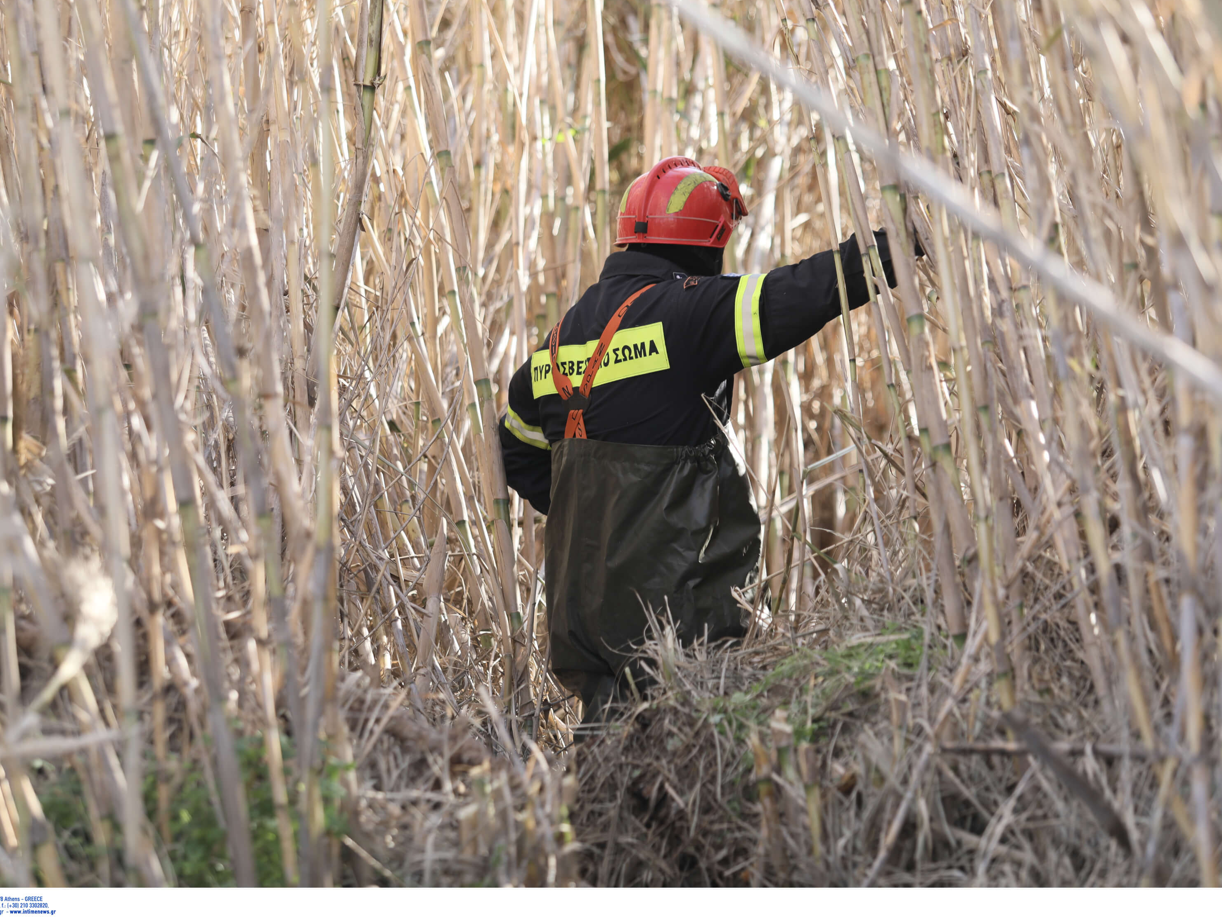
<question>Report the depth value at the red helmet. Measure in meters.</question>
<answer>3.94 metres</answer>
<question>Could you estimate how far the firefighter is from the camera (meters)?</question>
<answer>3.87 metres</answer>
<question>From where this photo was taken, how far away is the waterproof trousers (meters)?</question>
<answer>3.83 metres</answer>
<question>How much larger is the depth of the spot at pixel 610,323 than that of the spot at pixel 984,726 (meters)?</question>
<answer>0.94 metres</answer>
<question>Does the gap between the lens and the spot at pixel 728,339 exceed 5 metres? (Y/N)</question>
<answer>N</answer>
